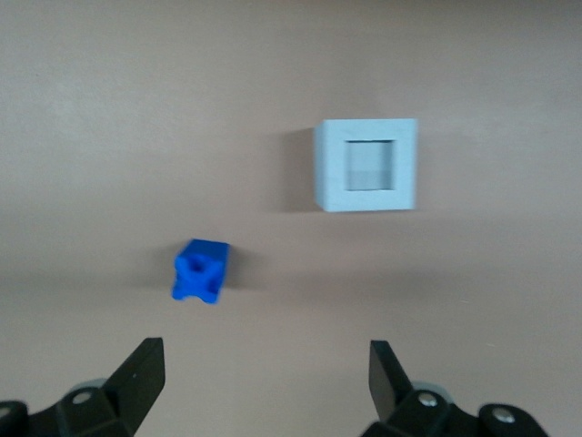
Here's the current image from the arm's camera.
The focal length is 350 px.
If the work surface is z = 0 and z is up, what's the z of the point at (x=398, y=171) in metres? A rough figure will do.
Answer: 0.08
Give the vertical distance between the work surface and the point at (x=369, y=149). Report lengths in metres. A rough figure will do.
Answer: 0.07
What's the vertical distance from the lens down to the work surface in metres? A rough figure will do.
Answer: 0.42
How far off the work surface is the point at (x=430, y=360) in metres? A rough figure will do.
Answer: 0.00
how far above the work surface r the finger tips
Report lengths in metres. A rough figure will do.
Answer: 0.28
